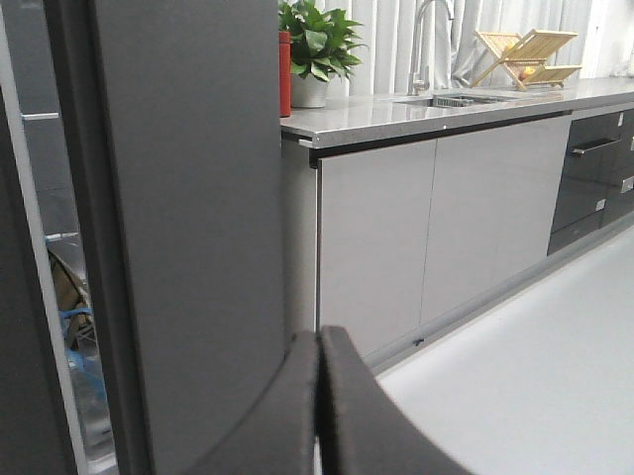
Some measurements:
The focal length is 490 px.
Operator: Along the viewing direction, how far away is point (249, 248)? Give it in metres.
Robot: 0.865 m
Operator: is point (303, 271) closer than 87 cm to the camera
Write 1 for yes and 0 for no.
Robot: 0
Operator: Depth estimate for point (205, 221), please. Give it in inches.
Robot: 30.9 in
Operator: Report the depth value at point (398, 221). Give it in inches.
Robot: 57.5 in
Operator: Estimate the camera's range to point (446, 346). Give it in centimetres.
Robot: 176.2 cm
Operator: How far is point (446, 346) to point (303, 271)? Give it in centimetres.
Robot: 77.7 cm
